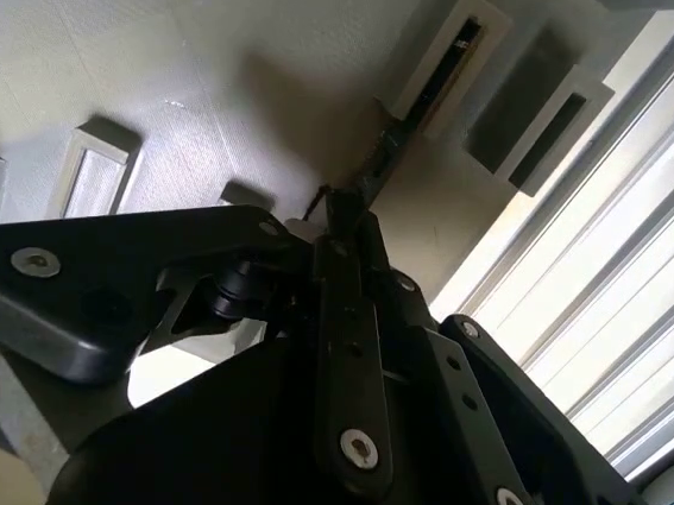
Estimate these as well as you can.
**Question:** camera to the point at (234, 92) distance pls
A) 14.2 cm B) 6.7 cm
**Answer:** A

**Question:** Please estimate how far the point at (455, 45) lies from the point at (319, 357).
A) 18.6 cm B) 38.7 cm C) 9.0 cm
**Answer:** C

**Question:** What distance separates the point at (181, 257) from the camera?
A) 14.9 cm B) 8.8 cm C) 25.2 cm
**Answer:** B

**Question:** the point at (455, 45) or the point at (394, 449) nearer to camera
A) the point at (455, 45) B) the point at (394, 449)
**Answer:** B

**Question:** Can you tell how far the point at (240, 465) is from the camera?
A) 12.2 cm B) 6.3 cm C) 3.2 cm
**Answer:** B

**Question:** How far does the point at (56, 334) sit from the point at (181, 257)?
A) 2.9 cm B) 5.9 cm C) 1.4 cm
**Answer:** A

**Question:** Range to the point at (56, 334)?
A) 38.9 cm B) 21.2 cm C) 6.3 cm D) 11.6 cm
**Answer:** C

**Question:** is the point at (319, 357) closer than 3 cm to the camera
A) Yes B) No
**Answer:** B

